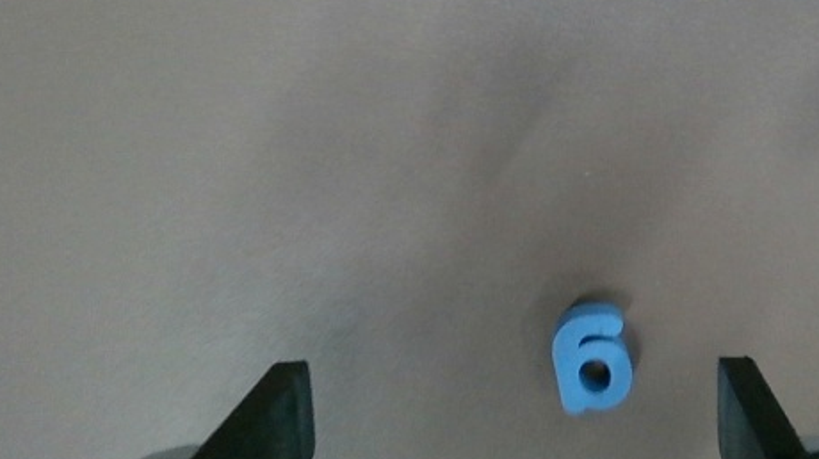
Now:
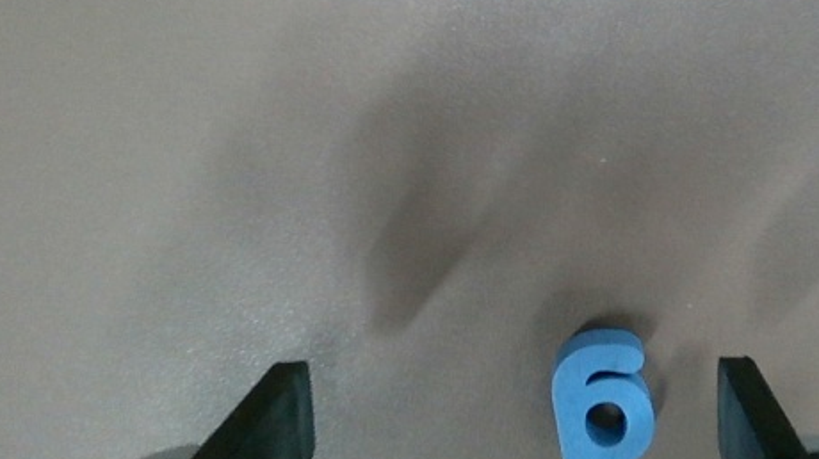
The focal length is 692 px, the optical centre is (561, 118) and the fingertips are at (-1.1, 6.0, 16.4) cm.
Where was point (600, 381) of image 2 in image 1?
[589, 344]
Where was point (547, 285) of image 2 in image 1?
[545, 268]
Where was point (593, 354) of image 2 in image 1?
[584, 323]
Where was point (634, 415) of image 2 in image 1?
[617, 369]
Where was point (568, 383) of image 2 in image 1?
[565, 346]
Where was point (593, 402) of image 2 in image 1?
[584, 360]
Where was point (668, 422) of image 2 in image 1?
[643, 373]
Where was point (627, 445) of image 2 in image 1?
[612, 392]
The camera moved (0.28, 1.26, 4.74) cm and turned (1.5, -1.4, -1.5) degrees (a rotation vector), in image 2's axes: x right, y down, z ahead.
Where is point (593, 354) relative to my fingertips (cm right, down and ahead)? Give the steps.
Match in image 1: (584, 323)
Lens distortion: small, but the point shifts too little to triangulate reliably
Estimated depth ≈ 16.6 cm
Right of the camera = (x − centre x) × depth ÷ focal length = (593 − 561) × 16.6 ÷ 692 = 0.8 cm
Down from the camera = (y − centre y) × depth ÷ focal length = (354 − 118) × 16.6 ÷ 692 = 5.7 cm
Offset = (right, down, depth) − fingertips = (0.8, 5.7, 16.6) − (-1.1, 6.0, 16.4) = (1.9, -0.3, 0.2) cm
Is that point where the fingertips would close? yes
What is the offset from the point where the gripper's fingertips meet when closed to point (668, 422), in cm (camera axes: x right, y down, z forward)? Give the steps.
Match in image 1: (643, 373)
Lens distortion: small
With the camera's turn undone = (643, 373) rotated by (-1.5, 1.4, 1.5) degrees = (654, 397)
Disparity in y = 397 − 422 = -25 px
Pixels from centre = 397 − 118 = 279 px
Depth = (focal length × move down − pixels from centre × move ahead) ÷ disparity = (692 × 1.26 − 279 × 4.74) ÷ (-25) = (871.92 − 1322.46) ÷ (-25) = -450.54 ÷ (-25) = 18.0 cm
Right of the camera = (x − centre x) × depth ÷ focal length = (668 − 561) × 18.0 ÷ 692 = 2.8 cm
Down from the camera = (y − centre y) × depth ÷ focal length = (422 − 118) × 18.0 ÷ 692 = 7.9 cm
Offset = (right, down, depth) − fingertips = (2.8, 7.9, 18.0) − (-1.1, 6.0, 16.4) = (3.9, 1.9, 1.6) cm
Is that point where the fingertips would close? no
